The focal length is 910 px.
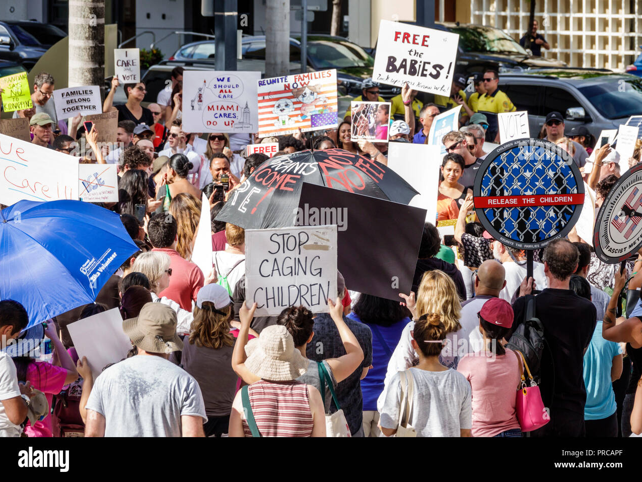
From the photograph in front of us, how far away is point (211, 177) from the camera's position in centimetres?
910

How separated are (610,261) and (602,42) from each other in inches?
754

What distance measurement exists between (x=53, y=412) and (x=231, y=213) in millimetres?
1878

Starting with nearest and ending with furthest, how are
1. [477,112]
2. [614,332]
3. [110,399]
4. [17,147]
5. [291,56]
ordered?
1. [110,399]
2. [614,332]
3. [17,147]
4. [477,112]
5. [291,56]

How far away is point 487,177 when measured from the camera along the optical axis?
16.9 feet

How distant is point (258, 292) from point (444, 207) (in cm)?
329

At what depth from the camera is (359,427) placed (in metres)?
4.48

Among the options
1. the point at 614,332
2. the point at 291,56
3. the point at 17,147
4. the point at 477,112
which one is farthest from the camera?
the point at 291,56

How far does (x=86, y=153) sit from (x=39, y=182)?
3.62 metres

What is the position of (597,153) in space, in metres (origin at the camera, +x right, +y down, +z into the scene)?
(2.57, -0.81, 8.46)

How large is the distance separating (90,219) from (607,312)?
2.87 metres

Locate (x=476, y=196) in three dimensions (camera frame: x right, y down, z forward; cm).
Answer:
(87, -25, 514)

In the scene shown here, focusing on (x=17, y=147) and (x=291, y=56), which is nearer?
(x=17, y=147)

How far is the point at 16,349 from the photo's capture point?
4.20m

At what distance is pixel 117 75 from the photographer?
11.4m

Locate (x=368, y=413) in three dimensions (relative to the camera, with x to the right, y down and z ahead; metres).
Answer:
(0.25, 0.90, 4.73)

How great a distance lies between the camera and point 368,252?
5.02 metres

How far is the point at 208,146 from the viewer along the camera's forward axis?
977cm

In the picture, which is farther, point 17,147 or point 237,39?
point 237,39

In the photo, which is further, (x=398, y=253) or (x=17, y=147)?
(x=17, y=147)

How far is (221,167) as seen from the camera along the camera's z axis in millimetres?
8187

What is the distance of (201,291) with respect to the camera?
4.56 meters

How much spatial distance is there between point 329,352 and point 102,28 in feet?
28.8
